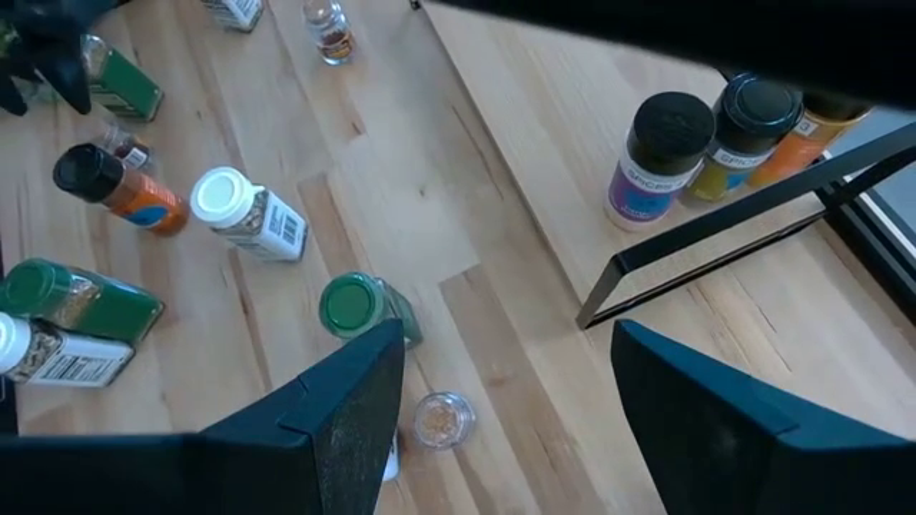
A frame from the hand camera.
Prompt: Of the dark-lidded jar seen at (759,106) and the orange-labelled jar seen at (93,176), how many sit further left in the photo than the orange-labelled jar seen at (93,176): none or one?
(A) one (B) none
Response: B

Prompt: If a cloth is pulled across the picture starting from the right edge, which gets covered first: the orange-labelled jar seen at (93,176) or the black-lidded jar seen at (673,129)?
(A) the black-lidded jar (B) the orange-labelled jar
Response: A

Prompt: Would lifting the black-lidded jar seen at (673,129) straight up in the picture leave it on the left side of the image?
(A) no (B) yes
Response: A

